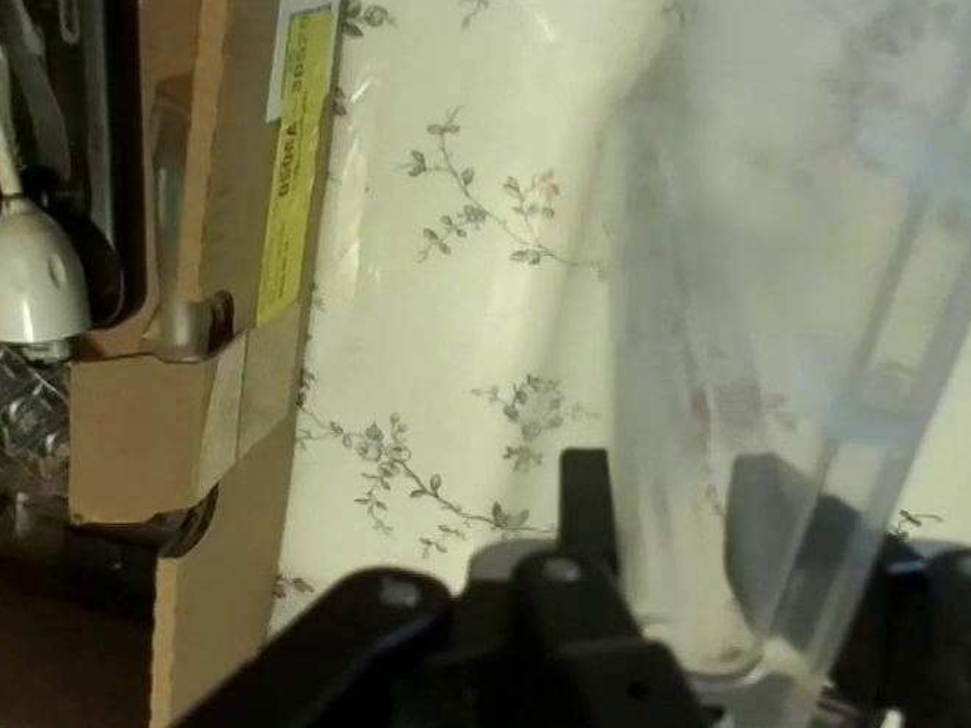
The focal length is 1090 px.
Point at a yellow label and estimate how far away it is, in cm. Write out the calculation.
Position in the image: (310, 27)
Edge pixels: (280, 311), (314, 9)
Span in the image = √((314 − 280)² + (311 − 9)²) = 304 px
Actual span ≈ 10.1 cm
Depth = focal length × actual span / span in the image = 1090 × 10.1 / 304 = 36.2 cm
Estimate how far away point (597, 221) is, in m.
0.383
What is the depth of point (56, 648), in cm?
42.9
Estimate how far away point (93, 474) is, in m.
0.335
